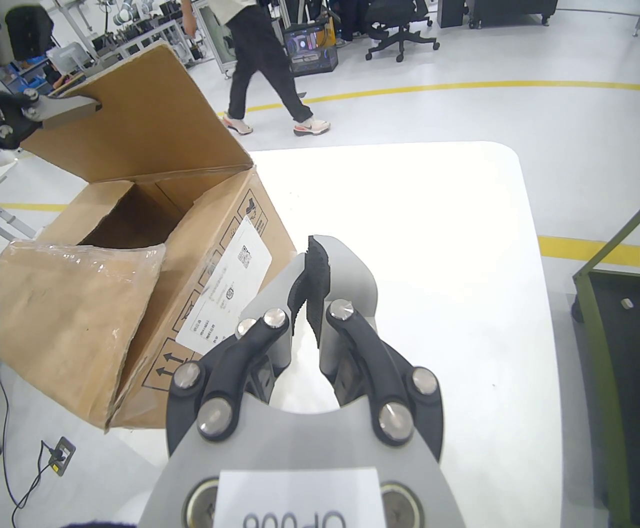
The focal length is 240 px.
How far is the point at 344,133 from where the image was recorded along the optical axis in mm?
1659

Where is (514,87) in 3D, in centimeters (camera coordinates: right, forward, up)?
(137.8, 150.0, 114.4)

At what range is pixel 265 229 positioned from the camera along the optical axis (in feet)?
0.856

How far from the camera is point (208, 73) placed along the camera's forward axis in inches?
135.33

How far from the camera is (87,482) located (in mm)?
775

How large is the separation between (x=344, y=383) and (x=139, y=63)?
9.26 inches

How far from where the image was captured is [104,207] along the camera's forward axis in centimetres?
27.8

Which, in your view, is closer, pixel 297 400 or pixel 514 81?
pixel 297 400

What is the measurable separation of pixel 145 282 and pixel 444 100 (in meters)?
2.073

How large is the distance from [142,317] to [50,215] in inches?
124.22

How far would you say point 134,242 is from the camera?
1.102ft

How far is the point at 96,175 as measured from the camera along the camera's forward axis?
0.984 ft

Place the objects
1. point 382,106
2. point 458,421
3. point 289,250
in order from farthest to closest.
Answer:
1. point 382,106
2. point 289,250
3. point 458,421

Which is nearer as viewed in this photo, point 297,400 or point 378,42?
point 297,400

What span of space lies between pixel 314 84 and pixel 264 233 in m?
2.598

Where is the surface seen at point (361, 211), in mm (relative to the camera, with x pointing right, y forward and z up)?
(78, 392, 70)

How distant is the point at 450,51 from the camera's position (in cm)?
201.4

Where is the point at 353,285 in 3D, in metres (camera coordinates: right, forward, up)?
(0.016, 0.096, -0.012)

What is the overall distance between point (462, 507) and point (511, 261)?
25.7 centimetres

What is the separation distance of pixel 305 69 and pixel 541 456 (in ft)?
10.103

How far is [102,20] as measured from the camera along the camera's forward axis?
3.294 meters

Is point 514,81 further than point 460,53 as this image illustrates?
No

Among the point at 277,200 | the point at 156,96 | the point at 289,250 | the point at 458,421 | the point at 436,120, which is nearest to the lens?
the point at 156,96
